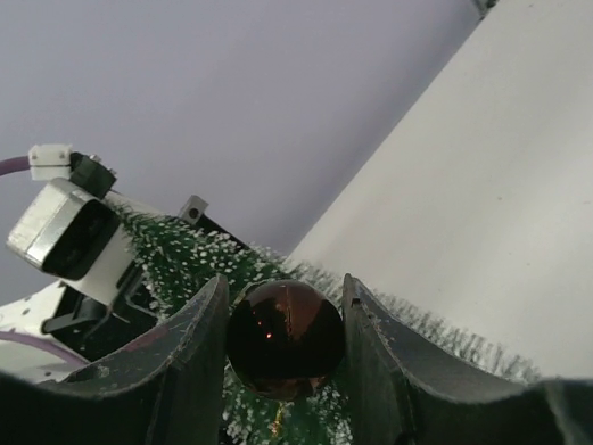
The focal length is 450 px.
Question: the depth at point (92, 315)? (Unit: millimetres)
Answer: The distance between the lens and point (92, 315) is 335 mm.

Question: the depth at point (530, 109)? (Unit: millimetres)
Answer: The distance between the lens and point (530, 109) is 576 mm.

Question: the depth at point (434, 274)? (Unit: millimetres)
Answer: The distance between the lens and point (434, 274) is 542 mm.

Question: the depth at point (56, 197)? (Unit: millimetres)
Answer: The distance between the lens and point (56, 197) is 206 mm.

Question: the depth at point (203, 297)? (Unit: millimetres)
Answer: The distance between the lens and point (203, 297) is 120 mm.

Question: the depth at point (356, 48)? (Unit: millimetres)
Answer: The distance between the lens and point (356, 48) is 768 mm.

